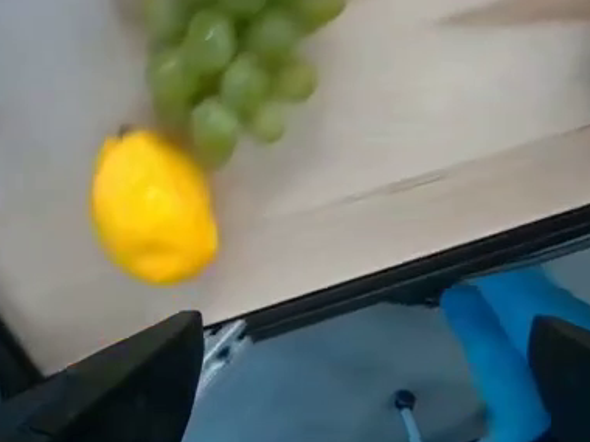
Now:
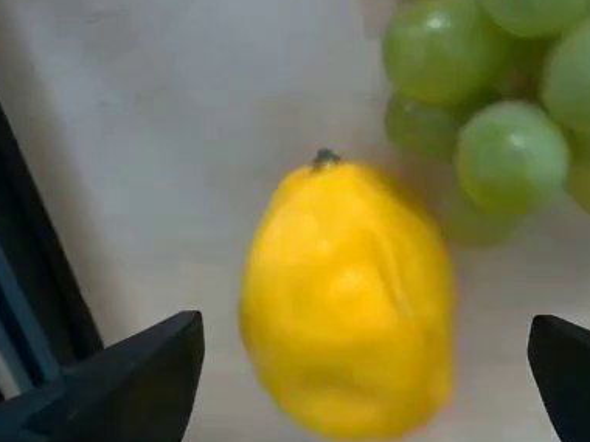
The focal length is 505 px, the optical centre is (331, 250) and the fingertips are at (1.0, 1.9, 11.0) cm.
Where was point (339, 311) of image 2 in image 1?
[152, 205]
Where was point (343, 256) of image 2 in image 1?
[145, 182]
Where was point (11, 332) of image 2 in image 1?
out of view
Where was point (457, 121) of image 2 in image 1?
[188, 106]
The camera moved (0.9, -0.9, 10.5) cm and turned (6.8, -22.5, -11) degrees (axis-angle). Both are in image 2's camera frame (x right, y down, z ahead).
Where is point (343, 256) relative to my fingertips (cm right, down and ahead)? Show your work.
In image 1: (145, 182)
Lens distortion: small
With the camera's turn undone = (145, 182) rotated by (-6.8, 22.5, 11) degrees = (360, 231)
Disparity in y = 231 - 256 = -25 px
Pixels from centre = 231 - 250 = -19 px
Depth = (focal length * move down - pixels from centre * move ahead) / disparity = (505 * (-0.9) - (-19) * 10.5) / (-25) = (-454.5 - (-199.5)) / (-25) = -255 / (-25) = 10.2 cm
Right of the camera = (x - centre x) * depth / focal length = (343 - 331) * 10.2 / 505 = 0.2 cm
Down from the camera = (y - centre y) * depth / focal length = (256 - 250) * 10.2 / 505 = 0.1 cm
From the fingertips = (right, down, depth) - fingertips = (0.2, 0.1, 10.2) - (1.0, 1.9, 11.0) = (-0.8, -1.8, -0.8) cm
Between the fingers? no
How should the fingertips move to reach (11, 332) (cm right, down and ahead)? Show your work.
In image 1: out of view, so can't triangulate
Depth by eye ~ 16.0 cm
Right of the camera ~ -10.3 cm
Down from the camera ~ 2.7 cm
From the fingertips = (right, down, depth) - fingertips = (-10.3, 2.7, 16.0) - (1.0, 1.9, 11.0) = (-11.3, 0.8, 5.0) cm
Between the fingers? no
